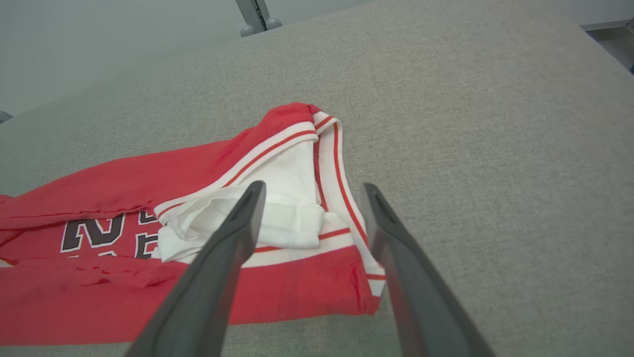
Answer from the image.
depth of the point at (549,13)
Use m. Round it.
0.25
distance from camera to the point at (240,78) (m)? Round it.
0.29
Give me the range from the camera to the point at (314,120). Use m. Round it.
0.20
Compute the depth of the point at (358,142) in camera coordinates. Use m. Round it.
0.21
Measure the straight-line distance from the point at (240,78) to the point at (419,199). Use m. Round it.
0.24
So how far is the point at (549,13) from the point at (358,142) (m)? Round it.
0.26
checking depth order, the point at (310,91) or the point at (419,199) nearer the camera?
point at (419,199)
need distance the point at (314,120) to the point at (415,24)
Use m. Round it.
0.19
